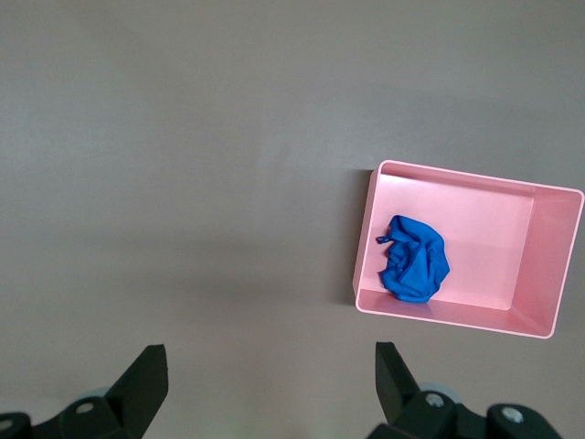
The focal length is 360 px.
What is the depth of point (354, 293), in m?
0.618
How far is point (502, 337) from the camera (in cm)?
66.8
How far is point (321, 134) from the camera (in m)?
0.635
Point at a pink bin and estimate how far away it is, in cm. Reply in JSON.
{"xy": [547, 274], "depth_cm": 58.4}
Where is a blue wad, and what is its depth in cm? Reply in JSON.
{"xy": [415, 259], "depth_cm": 61.2}
